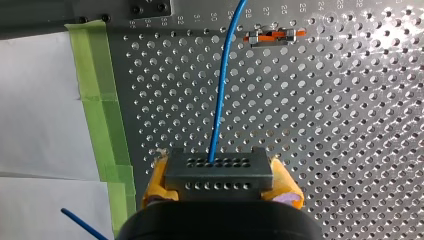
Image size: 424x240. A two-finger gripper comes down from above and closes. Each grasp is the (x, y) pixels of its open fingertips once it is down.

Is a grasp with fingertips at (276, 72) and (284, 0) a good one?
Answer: Yes

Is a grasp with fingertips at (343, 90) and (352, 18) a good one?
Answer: No

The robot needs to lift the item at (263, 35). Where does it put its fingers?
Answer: [[270, 59], [271, 14]]

